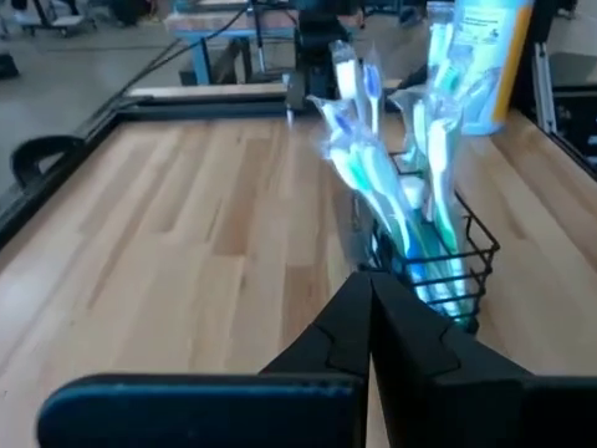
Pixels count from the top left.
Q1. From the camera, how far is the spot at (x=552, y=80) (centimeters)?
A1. 71.9 cm

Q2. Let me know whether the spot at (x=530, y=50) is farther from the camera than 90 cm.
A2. No

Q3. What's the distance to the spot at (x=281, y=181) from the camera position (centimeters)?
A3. 56.2 cm

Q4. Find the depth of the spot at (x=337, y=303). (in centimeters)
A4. 8.4 cm

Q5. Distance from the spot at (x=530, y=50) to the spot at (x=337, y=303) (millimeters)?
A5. 735 mm

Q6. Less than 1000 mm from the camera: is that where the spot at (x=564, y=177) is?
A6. Yes

